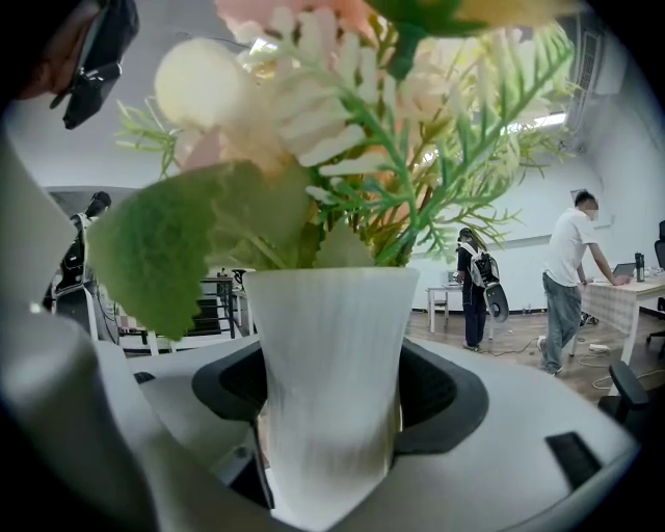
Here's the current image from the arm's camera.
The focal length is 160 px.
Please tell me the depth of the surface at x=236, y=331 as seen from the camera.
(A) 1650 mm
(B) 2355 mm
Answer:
B
